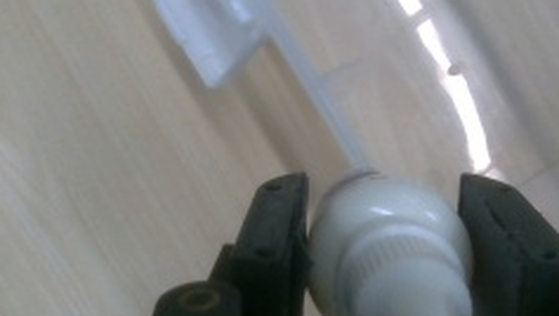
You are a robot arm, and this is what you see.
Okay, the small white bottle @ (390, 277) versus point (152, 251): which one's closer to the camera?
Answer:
small white bottle @ (390, 277)
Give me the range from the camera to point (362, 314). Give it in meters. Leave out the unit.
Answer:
0.075
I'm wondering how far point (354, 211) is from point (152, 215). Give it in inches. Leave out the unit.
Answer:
8.5
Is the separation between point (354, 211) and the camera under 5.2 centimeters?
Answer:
nope
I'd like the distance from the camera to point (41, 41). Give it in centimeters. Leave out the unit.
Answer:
29.1
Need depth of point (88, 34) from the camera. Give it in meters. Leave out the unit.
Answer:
0.288
